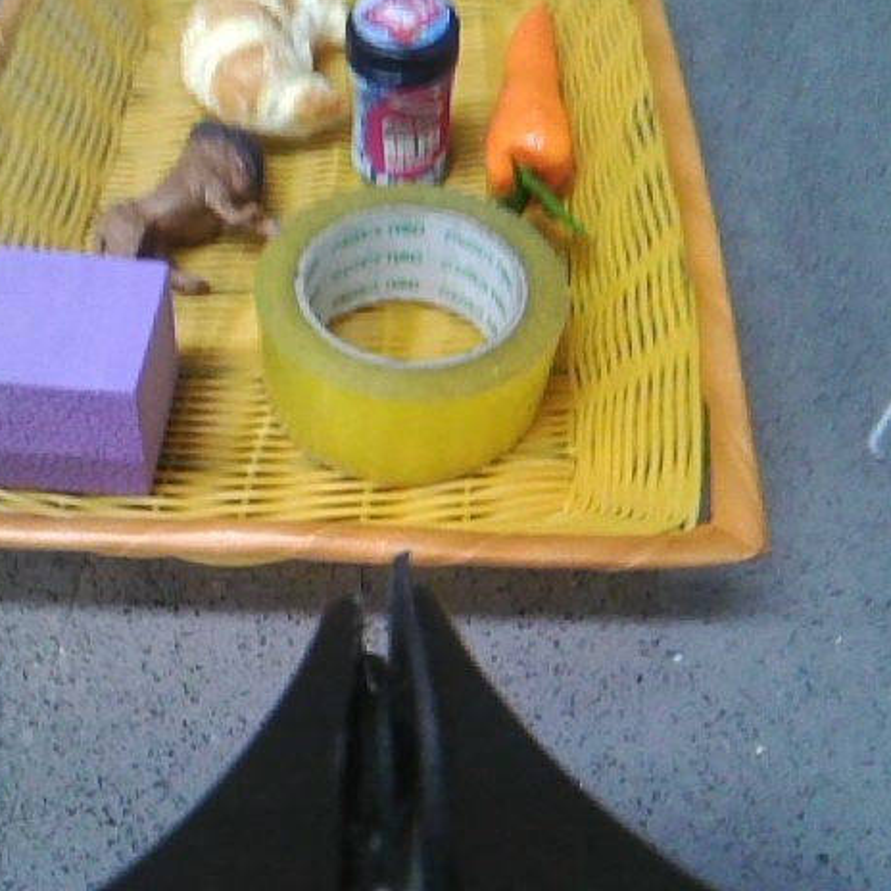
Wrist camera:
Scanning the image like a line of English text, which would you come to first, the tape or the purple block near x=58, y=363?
the purple block

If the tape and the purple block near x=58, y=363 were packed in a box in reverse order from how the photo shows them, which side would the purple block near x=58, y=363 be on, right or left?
right

